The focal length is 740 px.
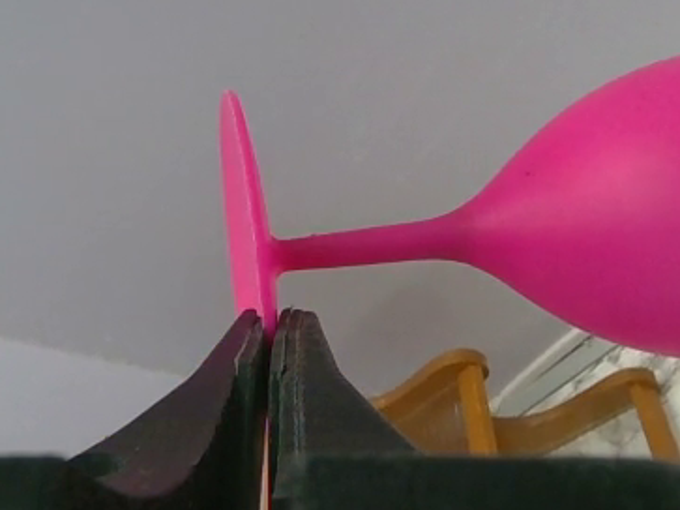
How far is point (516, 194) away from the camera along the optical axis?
0.565ft

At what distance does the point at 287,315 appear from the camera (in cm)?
13.9

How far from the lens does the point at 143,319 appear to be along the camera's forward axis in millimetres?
609

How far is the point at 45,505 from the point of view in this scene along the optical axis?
0.105 ft

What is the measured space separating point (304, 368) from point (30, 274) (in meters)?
0.507

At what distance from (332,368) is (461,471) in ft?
0.253

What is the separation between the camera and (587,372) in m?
0.650

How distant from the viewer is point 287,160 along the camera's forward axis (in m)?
0.504

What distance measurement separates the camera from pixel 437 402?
0.562 meters

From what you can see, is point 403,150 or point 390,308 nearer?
point 403,150

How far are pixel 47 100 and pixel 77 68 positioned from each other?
0.032 metres

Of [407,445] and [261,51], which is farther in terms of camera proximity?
[261,51]

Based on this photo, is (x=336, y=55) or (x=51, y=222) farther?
(x=51, y=222)

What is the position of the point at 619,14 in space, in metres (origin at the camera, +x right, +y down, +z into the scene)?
(0.168, -0.145, 0.443)

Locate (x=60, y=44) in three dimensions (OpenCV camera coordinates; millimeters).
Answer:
(-164, -124, 422)

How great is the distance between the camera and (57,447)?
1.859 ft

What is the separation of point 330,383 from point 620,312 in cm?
9.6

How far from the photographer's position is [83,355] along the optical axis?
63.0 cm

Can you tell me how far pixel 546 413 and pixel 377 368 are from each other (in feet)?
0.526

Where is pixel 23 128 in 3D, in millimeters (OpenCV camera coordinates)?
(-204, -81, 462)

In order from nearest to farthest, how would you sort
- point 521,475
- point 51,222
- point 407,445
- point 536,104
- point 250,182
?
point 521,475 → point 407,445 → point 250,182 → point 536,104 → point 51,222

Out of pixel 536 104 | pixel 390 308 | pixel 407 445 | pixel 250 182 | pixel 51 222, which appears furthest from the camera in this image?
pixel 390 308

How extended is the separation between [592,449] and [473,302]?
15.2cm
